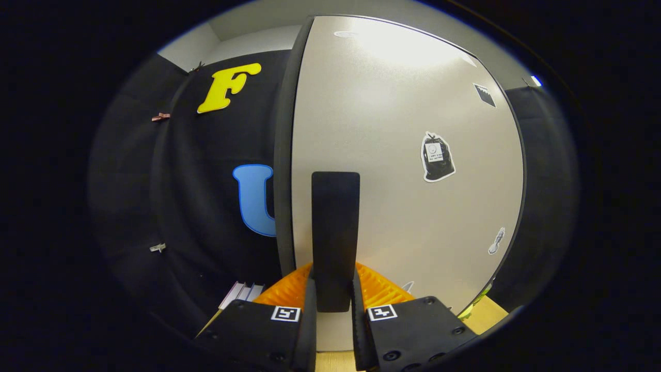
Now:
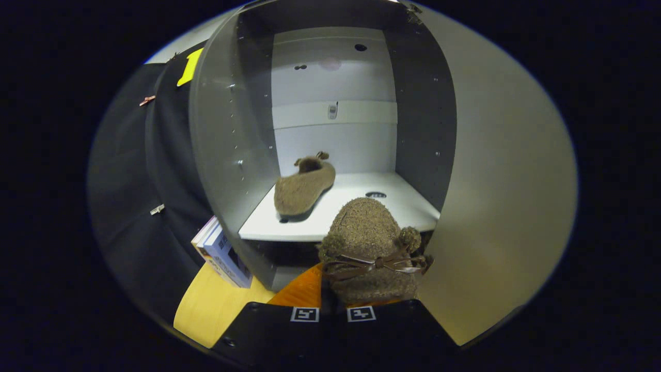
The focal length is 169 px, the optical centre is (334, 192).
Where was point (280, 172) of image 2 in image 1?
hidden
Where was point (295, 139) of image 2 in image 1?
hidden
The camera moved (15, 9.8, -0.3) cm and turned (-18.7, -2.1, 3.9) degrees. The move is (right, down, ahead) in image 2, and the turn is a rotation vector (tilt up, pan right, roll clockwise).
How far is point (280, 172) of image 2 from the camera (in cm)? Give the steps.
In image 1: hidden, so can't triangulate
Estimated depth ~ 49.8 cm
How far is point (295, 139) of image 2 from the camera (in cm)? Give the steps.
In image 1: hidden, so can't triangulate
Estimated depth ~ 44.7 cm
